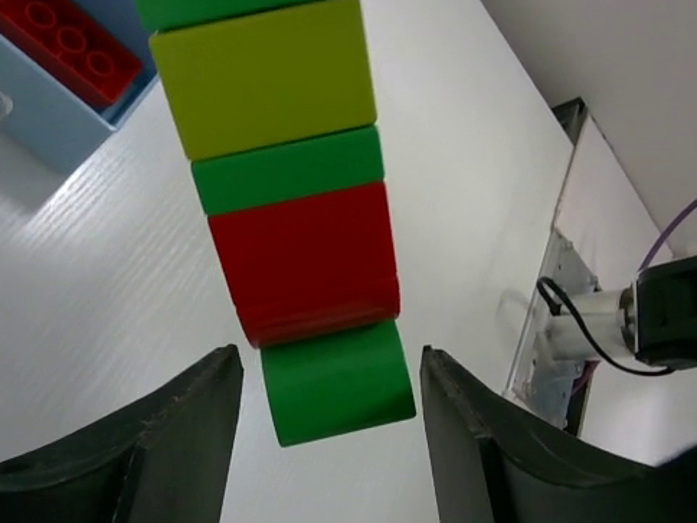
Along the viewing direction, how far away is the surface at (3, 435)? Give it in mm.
253 mm

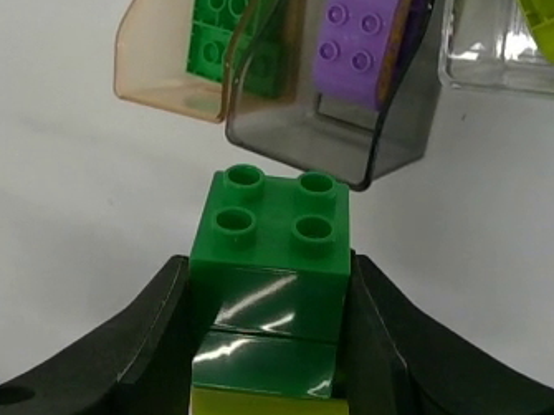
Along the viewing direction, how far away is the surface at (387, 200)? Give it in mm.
340 mm

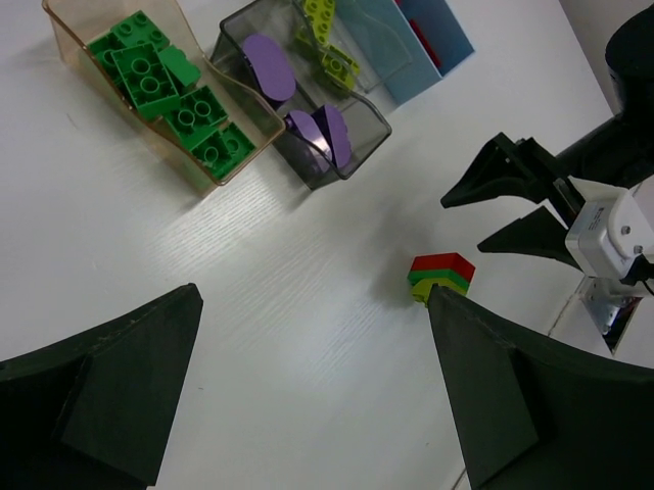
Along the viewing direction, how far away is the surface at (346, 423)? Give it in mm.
392 mm

